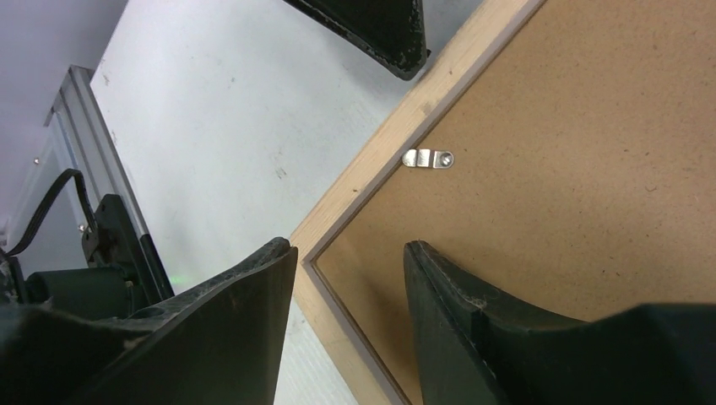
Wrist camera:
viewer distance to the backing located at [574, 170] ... 5.0 in.
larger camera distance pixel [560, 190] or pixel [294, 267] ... Pixel [294, 267].
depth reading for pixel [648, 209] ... 4.5 in.
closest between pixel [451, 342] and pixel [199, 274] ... Pixel [451, 342].
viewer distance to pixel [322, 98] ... 8.3 in.
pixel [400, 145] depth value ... 6.1 in.
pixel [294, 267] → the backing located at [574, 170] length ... 4.4 in.
